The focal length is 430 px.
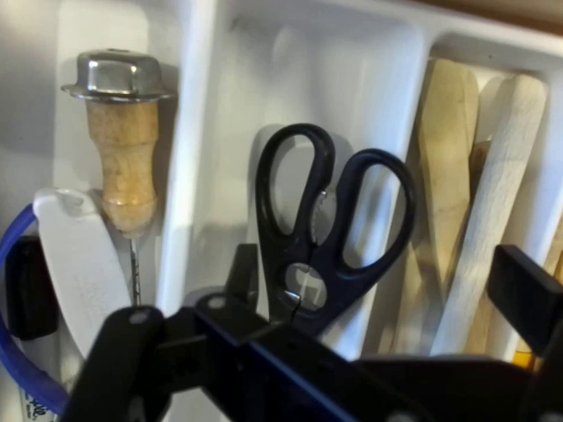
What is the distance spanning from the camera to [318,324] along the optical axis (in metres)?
0.217

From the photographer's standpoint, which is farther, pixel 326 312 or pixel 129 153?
pixel 326 312

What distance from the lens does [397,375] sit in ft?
0.294

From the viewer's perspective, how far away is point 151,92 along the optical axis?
183mm

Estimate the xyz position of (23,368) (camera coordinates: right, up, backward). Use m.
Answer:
(-0.125, -0.076, -0.211)

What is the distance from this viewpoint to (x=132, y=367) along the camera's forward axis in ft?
0.297

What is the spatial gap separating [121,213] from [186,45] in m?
0.080

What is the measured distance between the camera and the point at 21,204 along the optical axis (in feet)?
0.704

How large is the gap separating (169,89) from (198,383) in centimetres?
13.1

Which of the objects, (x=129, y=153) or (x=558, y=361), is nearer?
(x=558, y=361)

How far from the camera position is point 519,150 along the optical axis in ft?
0.680

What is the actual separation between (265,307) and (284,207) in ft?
0.197

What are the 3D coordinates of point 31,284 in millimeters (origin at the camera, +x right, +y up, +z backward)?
(-118, -35, -206)

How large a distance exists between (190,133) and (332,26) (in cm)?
9.4

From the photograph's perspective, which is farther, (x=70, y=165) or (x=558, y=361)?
(x=70, y=165)

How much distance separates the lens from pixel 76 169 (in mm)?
214

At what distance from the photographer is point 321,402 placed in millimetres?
75

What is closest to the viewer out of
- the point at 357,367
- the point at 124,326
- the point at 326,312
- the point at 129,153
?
the point at 357,367

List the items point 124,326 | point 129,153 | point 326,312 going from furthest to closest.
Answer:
1. point 326,312
2. point 129,153
3. point 124,326

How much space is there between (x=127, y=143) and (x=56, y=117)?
0.047m

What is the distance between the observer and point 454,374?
0.090 m

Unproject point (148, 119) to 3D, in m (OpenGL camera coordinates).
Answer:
(-0.058, 0.040, -0.188)

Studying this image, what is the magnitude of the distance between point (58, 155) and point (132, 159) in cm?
4.7
